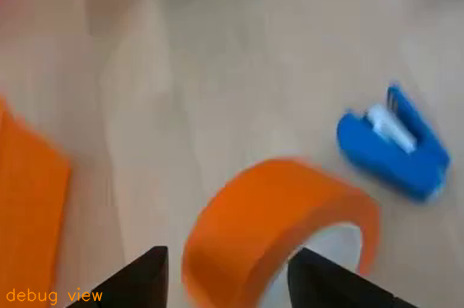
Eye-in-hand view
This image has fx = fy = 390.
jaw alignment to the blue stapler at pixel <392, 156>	Right 0.06 meters; up 0.02 meters
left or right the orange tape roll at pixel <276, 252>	Right
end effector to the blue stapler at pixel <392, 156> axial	0.03 meters
